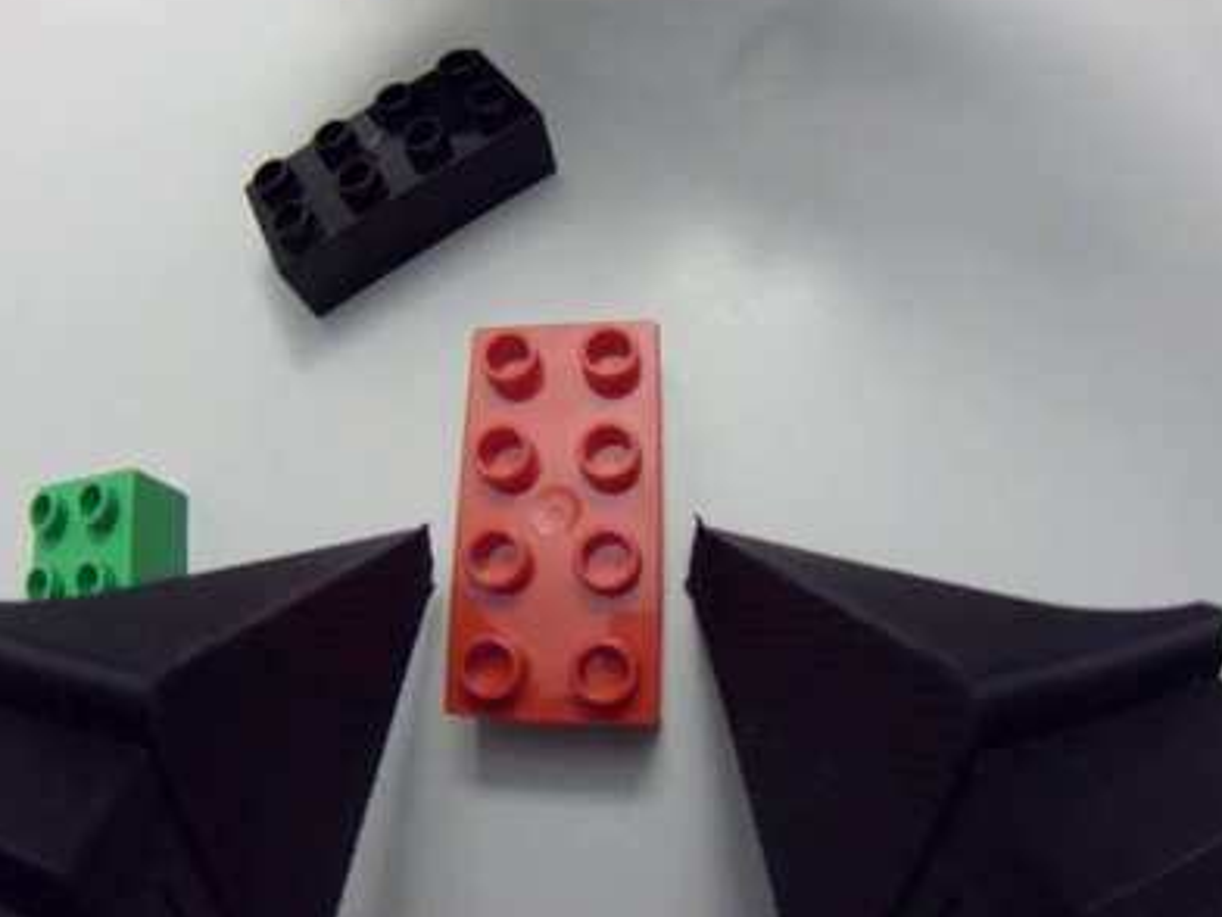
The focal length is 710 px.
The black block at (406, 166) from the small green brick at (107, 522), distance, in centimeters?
Somewhere around 9 cm.

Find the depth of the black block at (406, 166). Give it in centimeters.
Somewhere near 14 cm.

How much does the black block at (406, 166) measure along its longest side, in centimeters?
That's around 6 cm.

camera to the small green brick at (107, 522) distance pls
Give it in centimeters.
Roughly 12 cm from the viewpoint.

